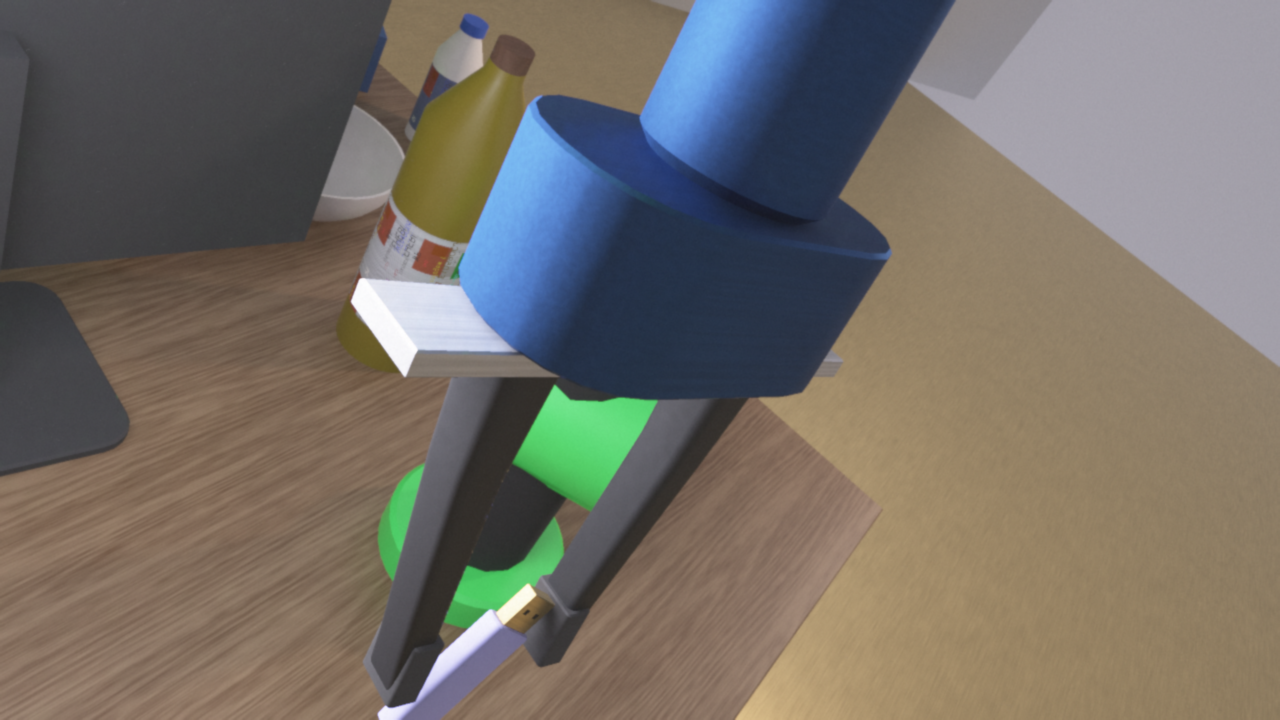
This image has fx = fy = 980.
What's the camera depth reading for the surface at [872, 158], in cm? About 396.0 cm from the camera.
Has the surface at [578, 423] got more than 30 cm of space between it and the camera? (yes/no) yes
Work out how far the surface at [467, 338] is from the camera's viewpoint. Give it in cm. Looks like 18.1 cm.
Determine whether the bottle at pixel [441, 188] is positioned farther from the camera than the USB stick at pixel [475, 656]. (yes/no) yes
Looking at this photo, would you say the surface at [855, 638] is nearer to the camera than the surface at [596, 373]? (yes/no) no
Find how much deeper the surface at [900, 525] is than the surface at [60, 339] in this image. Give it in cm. Roughly 149.6 cm farther from the camera.
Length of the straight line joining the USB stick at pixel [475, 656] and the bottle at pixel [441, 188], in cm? I'd say 55.2 cm.
